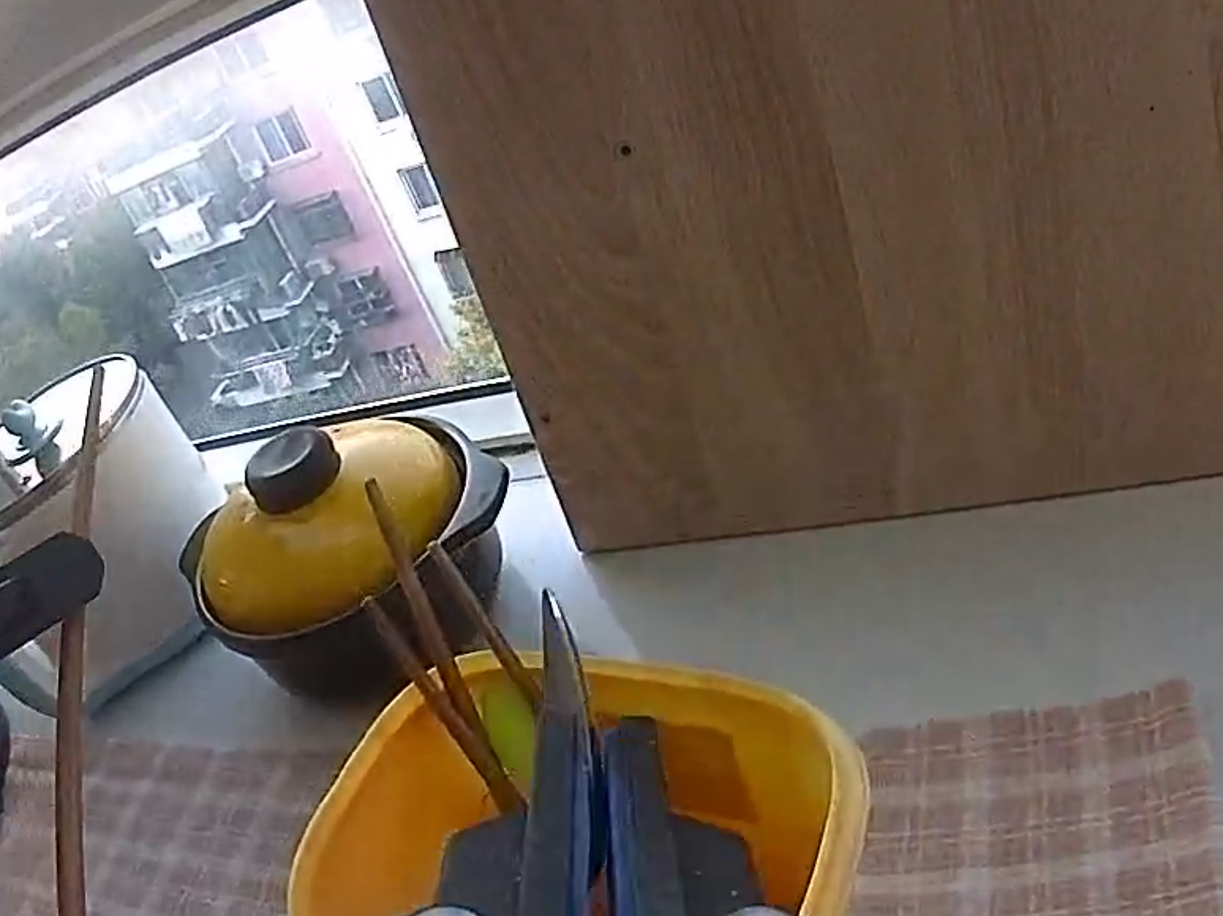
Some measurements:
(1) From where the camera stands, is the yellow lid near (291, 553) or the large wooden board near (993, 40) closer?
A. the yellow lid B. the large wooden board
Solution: B. the large wooden board
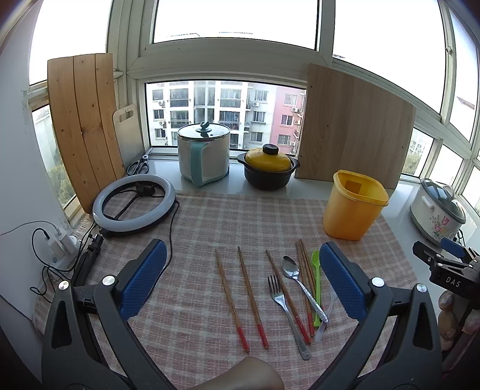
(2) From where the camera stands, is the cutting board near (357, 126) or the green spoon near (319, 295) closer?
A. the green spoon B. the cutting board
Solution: A. the green spoon
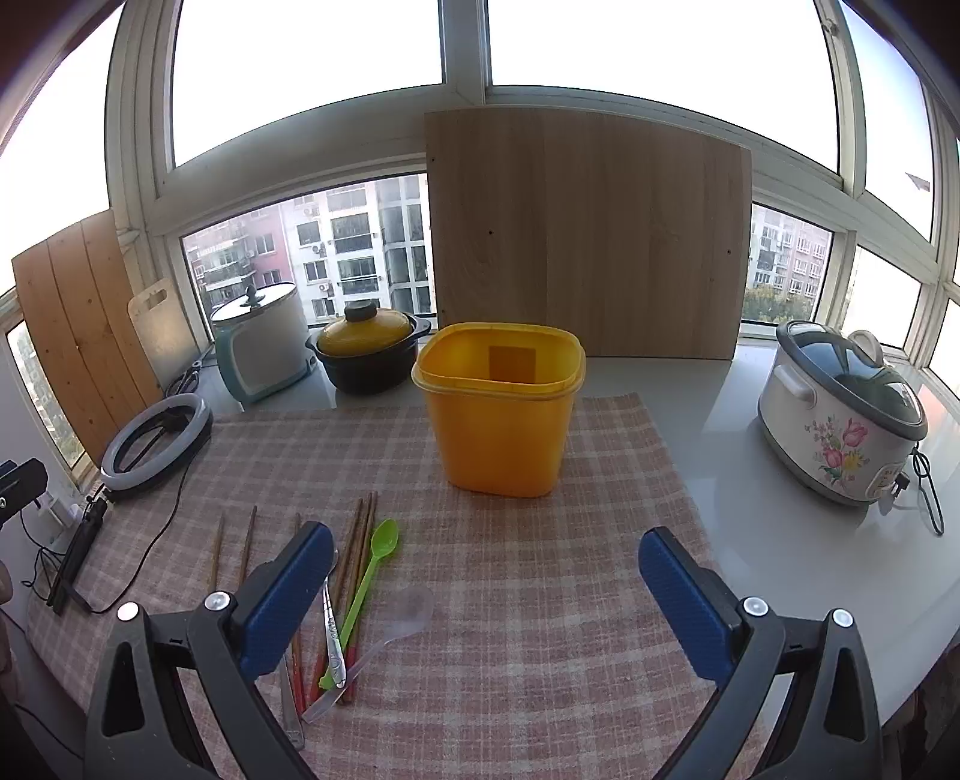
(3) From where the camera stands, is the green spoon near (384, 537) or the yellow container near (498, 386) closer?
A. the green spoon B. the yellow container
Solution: B. the yellow container
